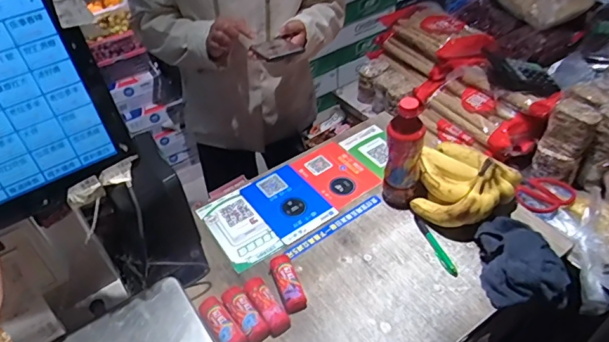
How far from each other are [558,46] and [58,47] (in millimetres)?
1066

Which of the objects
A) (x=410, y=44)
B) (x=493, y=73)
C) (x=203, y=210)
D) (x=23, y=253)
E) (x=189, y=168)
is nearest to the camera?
(x=23, y=253)

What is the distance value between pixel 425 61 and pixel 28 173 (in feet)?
3.124

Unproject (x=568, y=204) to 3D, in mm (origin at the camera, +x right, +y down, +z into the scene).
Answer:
(479, 61, 821)

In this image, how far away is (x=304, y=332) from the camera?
0.691 meters

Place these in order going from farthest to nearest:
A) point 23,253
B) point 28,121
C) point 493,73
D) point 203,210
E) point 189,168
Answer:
1. point 189,168
2. point 493,73
3. point 203,210
4. point 23,253
5. point 28,121

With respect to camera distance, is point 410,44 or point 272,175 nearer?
point 272,175

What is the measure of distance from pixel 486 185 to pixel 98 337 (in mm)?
639

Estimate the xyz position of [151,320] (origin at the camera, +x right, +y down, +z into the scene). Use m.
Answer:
(-0.207, 0.203, 0.612)

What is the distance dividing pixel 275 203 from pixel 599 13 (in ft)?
3.005

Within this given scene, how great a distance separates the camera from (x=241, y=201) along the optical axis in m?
0.897

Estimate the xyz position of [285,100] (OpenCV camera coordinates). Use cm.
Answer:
(-5.0, -18.8, 119.8)

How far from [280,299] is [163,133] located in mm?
1613

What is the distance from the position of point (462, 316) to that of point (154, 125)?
69.21 inches

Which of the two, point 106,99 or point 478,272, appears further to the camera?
point 478,272

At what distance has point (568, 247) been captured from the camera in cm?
75.6

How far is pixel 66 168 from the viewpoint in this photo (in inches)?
19.01

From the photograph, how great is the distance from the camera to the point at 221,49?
0.945m

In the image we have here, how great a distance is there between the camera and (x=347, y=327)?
69.4 cm

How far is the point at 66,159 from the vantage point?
480 millimetres

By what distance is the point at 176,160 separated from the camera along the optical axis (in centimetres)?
224.8

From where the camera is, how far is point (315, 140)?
122.4cm

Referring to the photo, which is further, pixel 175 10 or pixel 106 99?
pixel 175 10
